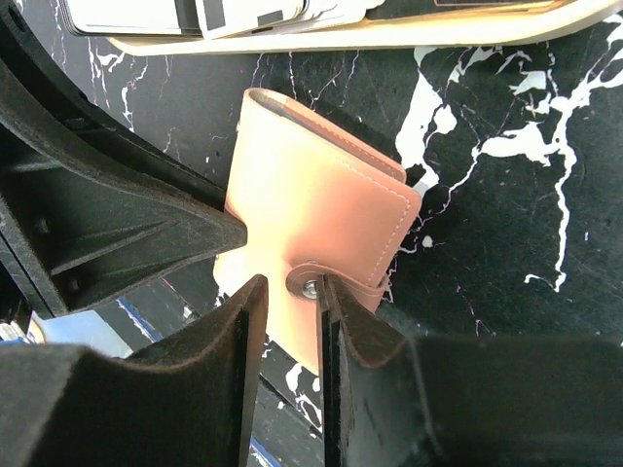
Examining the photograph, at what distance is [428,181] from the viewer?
0.132 metres

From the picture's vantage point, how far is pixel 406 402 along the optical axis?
4.0cm

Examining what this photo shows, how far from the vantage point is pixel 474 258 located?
132 mm

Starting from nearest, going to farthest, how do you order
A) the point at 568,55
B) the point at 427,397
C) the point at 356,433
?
the point at 427,397 → the point at 356,433 → the point at 568,55

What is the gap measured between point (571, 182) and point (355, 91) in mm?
74

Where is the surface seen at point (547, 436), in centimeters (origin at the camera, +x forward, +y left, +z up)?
(2.9, -1.8, -1.5)

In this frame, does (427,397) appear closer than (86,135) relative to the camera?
Yes

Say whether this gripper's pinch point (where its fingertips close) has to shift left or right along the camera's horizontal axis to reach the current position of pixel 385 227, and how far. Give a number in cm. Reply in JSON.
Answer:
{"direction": "right", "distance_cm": 3.3}

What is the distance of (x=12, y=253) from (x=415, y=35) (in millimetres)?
138

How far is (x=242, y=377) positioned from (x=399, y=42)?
8.1cm

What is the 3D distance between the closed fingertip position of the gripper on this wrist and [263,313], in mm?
22

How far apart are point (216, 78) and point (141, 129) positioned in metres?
0.077

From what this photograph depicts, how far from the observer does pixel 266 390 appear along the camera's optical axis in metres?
0.249

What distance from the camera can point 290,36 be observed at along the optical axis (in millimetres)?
94

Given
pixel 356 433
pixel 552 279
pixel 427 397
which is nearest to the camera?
pixel 427 397

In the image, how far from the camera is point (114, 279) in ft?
0.524

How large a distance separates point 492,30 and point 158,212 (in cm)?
12.8

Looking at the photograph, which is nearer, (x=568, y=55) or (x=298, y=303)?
(x=568, y=55)

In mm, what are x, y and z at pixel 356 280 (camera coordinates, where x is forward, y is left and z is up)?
(143, -17, -16)

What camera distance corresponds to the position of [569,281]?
0.116 meters

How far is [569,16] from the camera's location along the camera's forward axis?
6.2 centimetres

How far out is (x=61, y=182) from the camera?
130mm

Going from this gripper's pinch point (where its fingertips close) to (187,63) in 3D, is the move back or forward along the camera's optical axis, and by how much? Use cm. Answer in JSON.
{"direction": "forward", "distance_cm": 3.3}

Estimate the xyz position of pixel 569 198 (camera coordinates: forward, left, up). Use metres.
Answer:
(0.109, -0.074, 0.011)

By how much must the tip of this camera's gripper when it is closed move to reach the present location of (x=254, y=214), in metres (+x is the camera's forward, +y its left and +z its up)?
(0.014, 0.016, 0.026)

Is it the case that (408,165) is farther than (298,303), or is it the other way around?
(298,303)

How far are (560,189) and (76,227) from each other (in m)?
0.164
